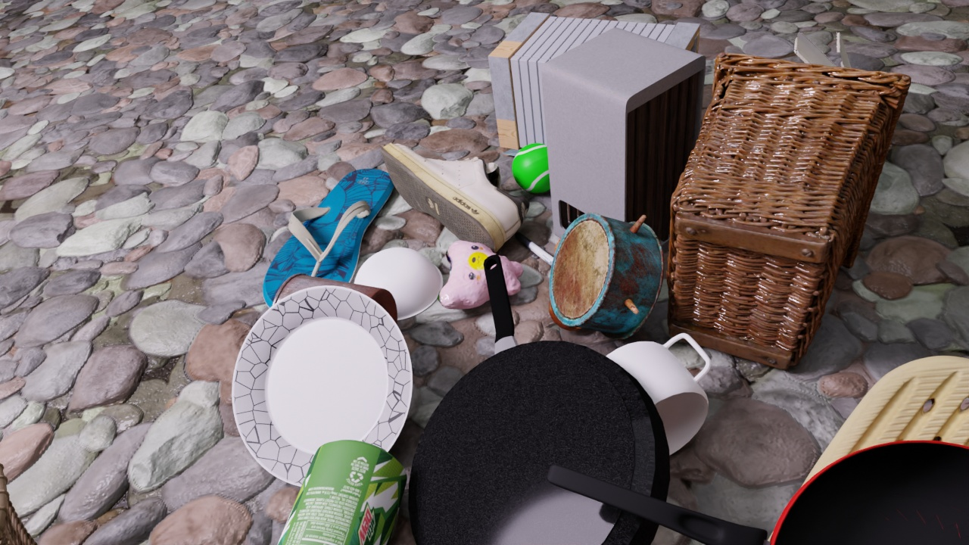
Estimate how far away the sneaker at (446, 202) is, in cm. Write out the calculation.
Edges: (385, 144), (517, 231)
Real size across the line of sight ≈ 20.3 cm
Size in pixels = √((517 − 385)² + (231 − 144)²) = 158 px
Focal length ≈ 690 px
Distance = focal length × real size / size in pixels = 690 × 20.3 / 158 = 88.7 cm
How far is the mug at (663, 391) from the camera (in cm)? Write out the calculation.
Edges: (626, 344), (689, 441)
Real size across the line of sight ≈ 10.1 cm
Size in pixels = √((689 − 626)² + (441 − 344)²) = 116 px
Distance = focal length × real size / size in pixels = 690 × 10.1 / 116 = 60.1 cm
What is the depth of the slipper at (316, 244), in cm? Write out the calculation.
Edges: (386, 172), (267, 304)
Real size across the line of sight ≈ 22.8 cm
Size in pixels = √((386 − 267)² + (304 − 172)²) = 178 px
Distance = focal length × real size / size in pixels = 690 × 22.8 / 178 = 88.4 cm
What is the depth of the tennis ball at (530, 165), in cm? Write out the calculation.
Edges: (534, 143), (534, 193)
Real size across the line of sight ≈ 6.7 cm
Size in pixels = 193 − 143 = 50 px
Distance = focal length × real size / size in pixels = 690 × 6.7 / 50 = 92.5 cm
